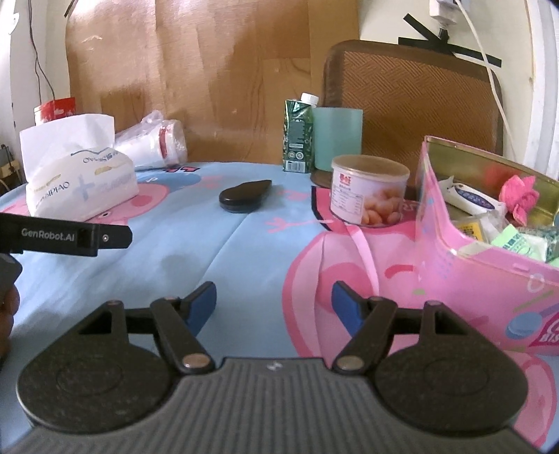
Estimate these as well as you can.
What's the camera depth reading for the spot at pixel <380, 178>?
20 centimetres
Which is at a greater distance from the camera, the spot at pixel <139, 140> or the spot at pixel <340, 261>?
the spot at pixel <139, 140>
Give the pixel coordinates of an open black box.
no open black box in this image
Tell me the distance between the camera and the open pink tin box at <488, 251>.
9 centimetres
